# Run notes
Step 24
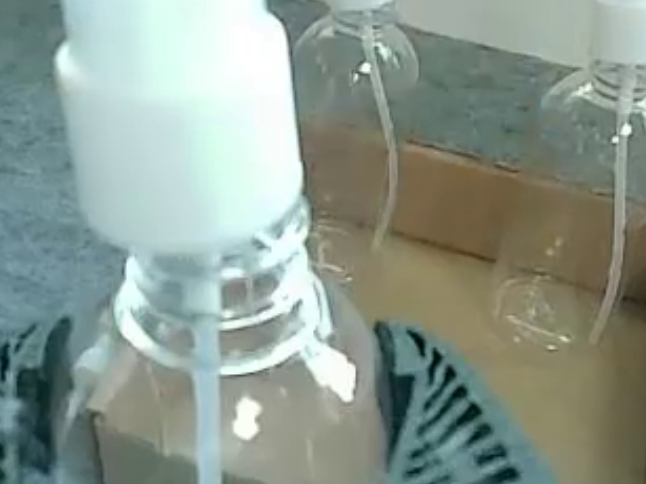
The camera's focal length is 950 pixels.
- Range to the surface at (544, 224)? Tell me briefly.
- Somewhere near 13.4in.
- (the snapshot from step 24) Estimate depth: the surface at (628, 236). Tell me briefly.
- Around 12.0in.
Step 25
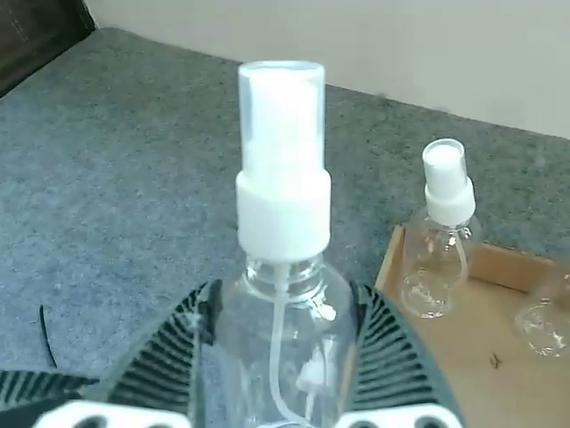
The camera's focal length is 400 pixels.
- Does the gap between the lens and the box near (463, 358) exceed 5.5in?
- Yes.
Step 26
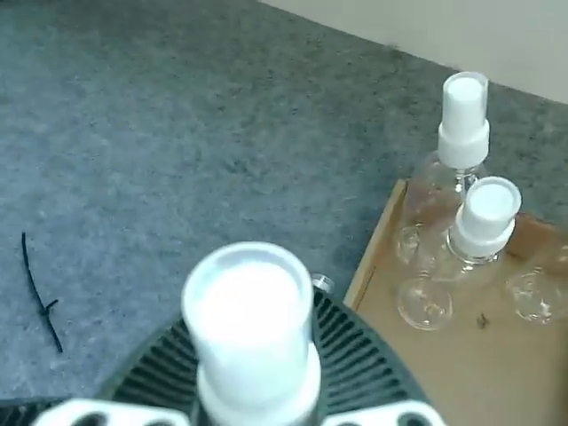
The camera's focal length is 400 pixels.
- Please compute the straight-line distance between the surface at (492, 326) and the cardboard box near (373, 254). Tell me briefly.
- About 3.6in, straight-line.
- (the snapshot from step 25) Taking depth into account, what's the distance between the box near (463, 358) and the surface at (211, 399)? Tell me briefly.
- Roughly 6.7in in a straight line.
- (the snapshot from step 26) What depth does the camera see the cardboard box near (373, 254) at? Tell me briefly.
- Estimated at 9.7in.
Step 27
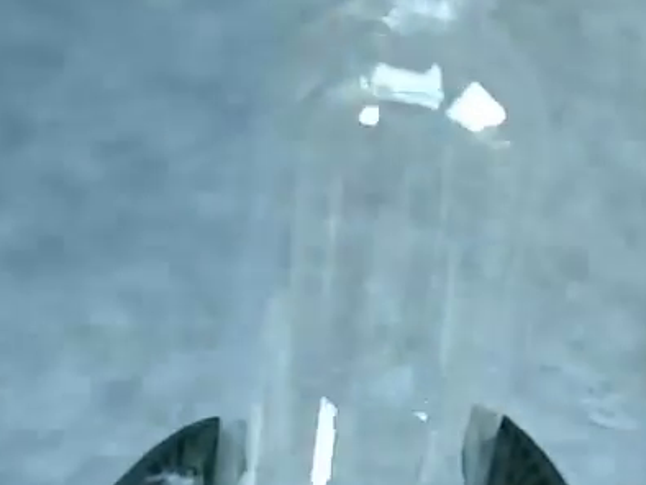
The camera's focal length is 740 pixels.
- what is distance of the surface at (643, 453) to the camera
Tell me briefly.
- Roughly 8.2in.
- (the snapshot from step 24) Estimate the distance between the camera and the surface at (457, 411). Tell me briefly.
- 4.2in.
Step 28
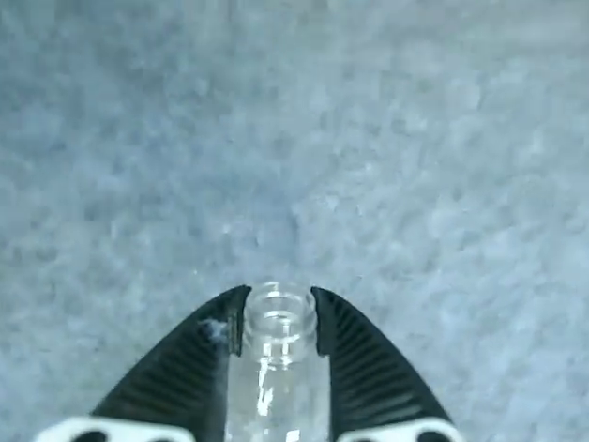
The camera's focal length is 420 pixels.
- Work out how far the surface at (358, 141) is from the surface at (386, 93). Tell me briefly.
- ~0.6in
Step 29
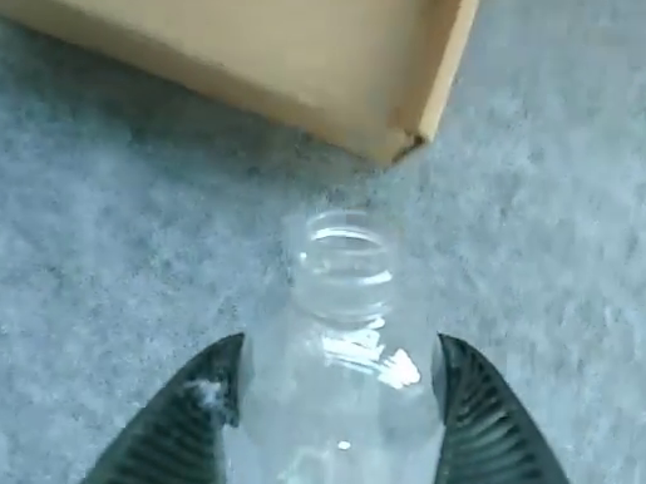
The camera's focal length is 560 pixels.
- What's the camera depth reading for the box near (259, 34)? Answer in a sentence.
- That's 8.4in.
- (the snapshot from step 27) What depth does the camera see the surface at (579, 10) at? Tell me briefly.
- Looks like 7.6in.
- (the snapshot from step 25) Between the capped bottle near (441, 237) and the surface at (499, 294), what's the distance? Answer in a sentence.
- They're about 4.0in apart.
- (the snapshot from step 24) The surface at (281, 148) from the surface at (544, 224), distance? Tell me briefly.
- Straight line: 10.4in.
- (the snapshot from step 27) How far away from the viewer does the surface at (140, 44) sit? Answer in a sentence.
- The camera is 7.2in from the surface at (140, 44).
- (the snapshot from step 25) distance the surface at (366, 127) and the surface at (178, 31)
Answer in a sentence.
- I'd say 11.6in.
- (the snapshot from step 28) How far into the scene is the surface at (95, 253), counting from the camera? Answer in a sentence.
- The camera is 5.5in from the surface at (95, 253).
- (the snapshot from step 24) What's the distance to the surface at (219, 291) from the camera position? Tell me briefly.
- 3.7in.
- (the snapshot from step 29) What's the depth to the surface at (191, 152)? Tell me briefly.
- Roughly 8.2in.
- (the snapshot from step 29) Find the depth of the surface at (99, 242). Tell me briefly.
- 8.0in.
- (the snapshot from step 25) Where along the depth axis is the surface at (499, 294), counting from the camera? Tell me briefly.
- About 11.2in.
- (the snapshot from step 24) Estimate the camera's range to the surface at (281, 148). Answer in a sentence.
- The surface at (281, 148) sits about 3.5in away.
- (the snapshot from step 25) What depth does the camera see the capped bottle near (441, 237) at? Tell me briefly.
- Looks like 8.6in.
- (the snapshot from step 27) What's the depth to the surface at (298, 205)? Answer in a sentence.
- It's about 7.5in away.
